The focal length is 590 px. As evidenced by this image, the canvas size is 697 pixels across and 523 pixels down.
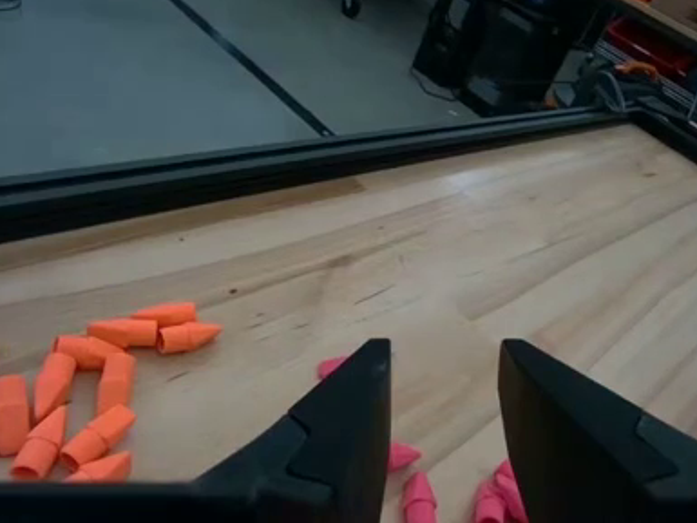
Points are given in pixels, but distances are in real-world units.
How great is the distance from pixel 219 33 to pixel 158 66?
534 mm

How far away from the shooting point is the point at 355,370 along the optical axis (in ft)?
0.294

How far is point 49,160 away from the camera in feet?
5.317

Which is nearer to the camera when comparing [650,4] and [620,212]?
[620,212]

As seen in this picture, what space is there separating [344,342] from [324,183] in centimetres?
13.3

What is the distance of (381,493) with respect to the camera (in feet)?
0.289

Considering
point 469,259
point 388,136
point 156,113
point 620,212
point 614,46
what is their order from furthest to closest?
point 614,46 → point 156,113 → point 620,212 → point 388,136 → point 469,259

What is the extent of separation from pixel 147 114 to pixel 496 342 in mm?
1879

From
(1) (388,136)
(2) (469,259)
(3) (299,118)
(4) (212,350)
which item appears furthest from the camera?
(3) (299,118)

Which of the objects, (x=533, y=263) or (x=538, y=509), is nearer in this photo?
(x=538, y=509)

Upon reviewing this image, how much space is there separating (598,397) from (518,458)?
0.021 meters

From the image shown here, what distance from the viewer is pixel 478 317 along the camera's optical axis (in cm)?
31.6

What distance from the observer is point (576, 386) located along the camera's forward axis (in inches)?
3.19

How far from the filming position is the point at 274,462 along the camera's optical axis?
0.206ft

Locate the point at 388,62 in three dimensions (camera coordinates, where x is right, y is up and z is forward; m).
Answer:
(0.220, 1.069, 3.149)

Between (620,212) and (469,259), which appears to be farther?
(620,212)

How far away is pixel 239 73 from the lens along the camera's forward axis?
2.411 metres

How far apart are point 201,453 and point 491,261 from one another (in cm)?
21.9

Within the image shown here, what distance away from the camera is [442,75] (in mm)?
3115

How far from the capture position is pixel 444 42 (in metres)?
3.099

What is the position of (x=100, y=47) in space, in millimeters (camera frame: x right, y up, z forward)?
(-894, 775, 2213)

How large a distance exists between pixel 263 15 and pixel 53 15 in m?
1.079

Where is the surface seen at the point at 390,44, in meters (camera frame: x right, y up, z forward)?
(0.248, 1.259, 3.399)
